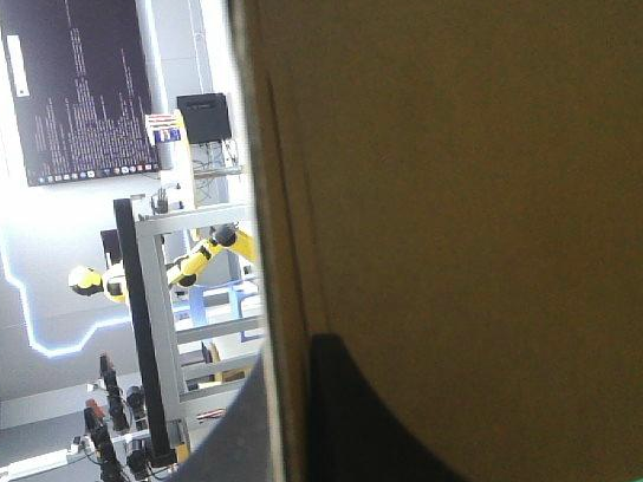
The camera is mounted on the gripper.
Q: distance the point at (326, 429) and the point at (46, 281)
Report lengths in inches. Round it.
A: I get 189 inches.
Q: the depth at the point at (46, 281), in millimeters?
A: 4401 millimeters or so.
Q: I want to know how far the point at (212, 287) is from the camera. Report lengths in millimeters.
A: 4192 millimeters from the camera.
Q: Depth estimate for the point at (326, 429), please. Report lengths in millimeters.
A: 84 millimeters, roughly.
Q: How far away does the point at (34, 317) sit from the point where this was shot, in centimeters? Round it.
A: The camera is 441 centimeters from the point at (34, 317).
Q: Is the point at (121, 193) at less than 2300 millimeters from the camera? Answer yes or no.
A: No.
